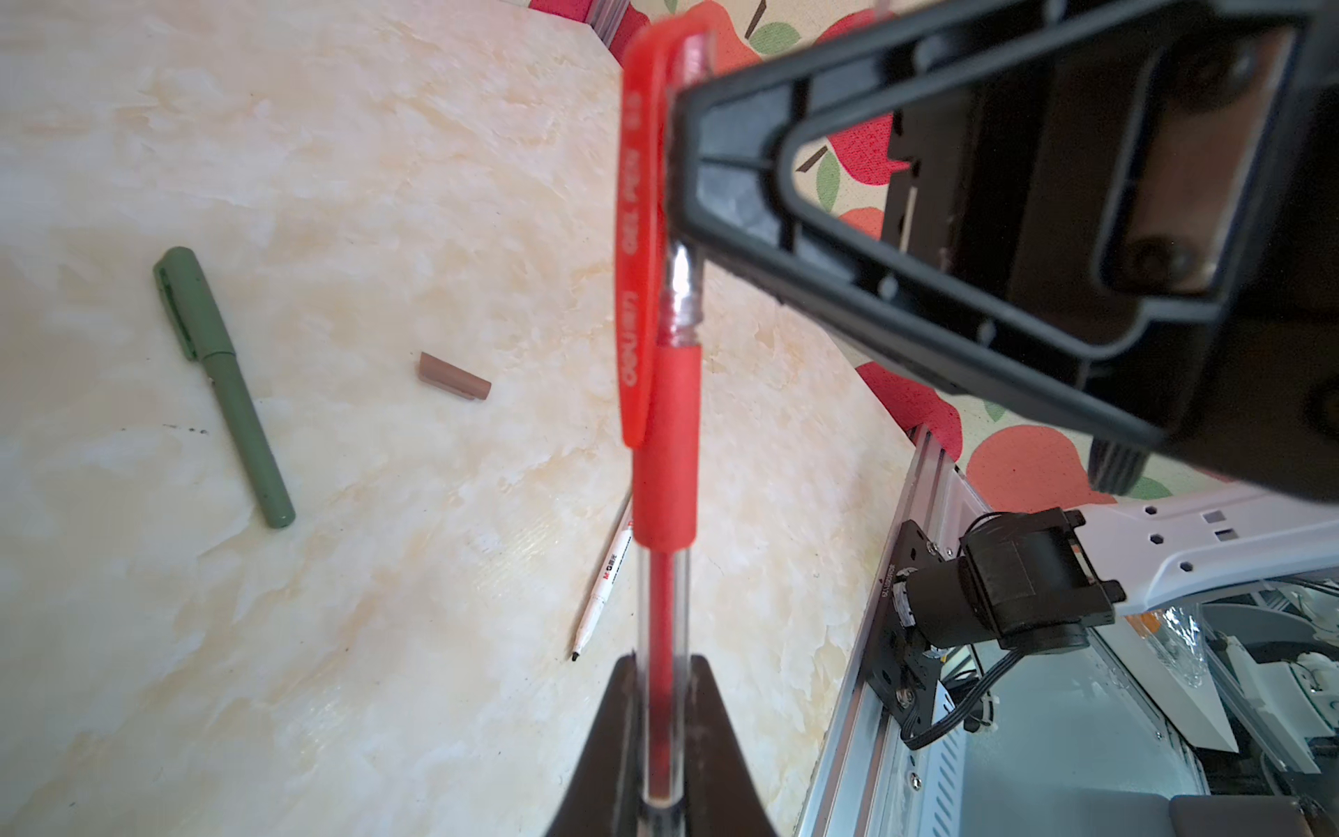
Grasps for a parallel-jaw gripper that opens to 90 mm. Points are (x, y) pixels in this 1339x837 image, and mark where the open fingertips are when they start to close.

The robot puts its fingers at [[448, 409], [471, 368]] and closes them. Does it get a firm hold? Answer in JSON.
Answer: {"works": true}

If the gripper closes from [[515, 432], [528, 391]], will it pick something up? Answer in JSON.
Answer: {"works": false, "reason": "misses"}

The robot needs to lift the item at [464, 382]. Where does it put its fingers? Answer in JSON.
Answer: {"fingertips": [[444, 405], [460, 363]]}

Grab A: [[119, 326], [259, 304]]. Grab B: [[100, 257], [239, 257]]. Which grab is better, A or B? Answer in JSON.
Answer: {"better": "A", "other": "slips"}

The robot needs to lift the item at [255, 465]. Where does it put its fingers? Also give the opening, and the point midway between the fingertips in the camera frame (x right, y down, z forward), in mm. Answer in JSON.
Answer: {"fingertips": [[179, 397], [273, 379]], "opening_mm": 33, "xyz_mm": [-199, -9, 216]}

